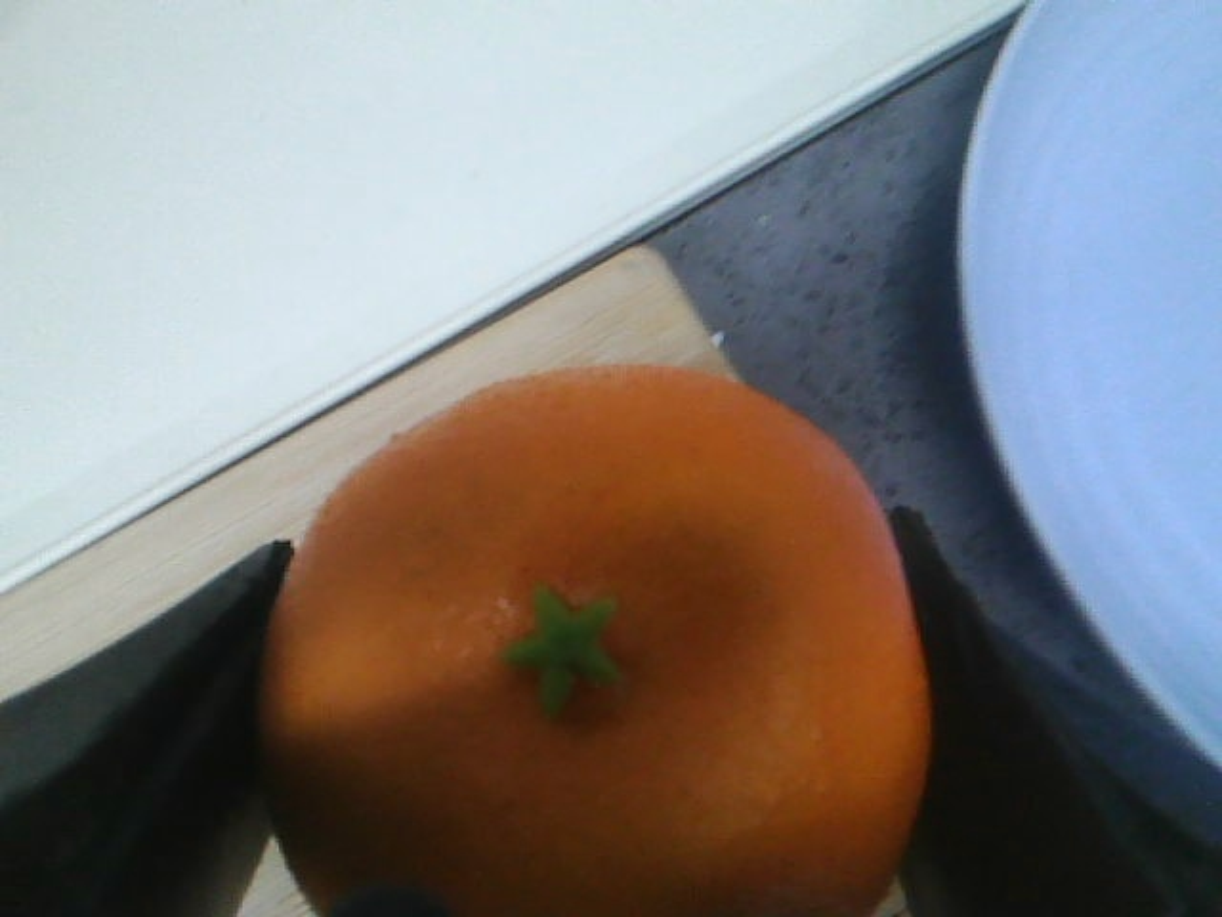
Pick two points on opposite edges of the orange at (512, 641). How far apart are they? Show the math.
Physical span ≈ 6.4 cm
Edges: (268, 641), (917, 641)
Span in the image = 917 - 268 = 649 px
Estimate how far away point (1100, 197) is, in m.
0.207
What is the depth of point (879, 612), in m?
0.089
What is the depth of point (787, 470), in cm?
9.2
